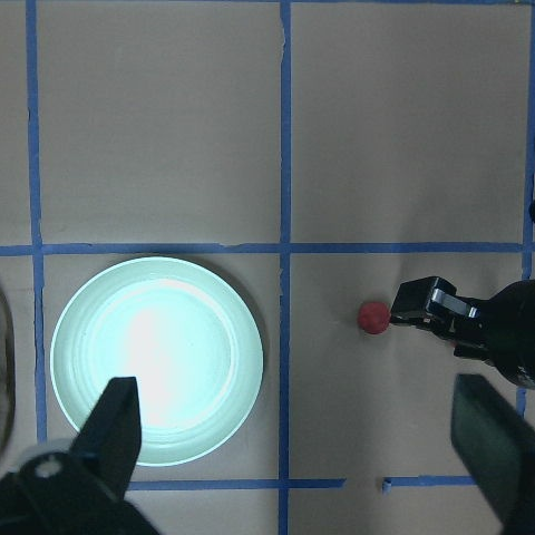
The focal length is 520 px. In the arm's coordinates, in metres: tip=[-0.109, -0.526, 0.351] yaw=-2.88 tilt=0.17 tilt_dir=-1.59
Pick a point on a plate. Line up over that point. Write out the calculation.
Plate: pixel (157, 359)
Going straight down, the gripper lands at: (260, 291)
Error right in the image ≈ -0.101 m
Error up in the image ≈ -0.064 m
Image right, in the arm's axes = (cos(yaw), sin(yaw)) = (cos(-2.88), sin(-2.88)) = (-0.966, -0.259)
Image up, in the arm's axes = (-sin(yaw), cos(yaw)) = (0.259, -0.966)
Move = error right × image right + error up × image up = -0.101 × (-0.966, -0.259) + (-0.064) × (0.259, -0.966) = (0.081, 0.088) m
Target = tip + move = (-0.109, -0.526) + (0.081, 0.088) = (-0.028, -0.438) m
Distance to move = √(0.081² + 0.088²) = 0.120 m
Lined up before the move (within 0.02 m)? 0.120 ≥ 0.02, so no
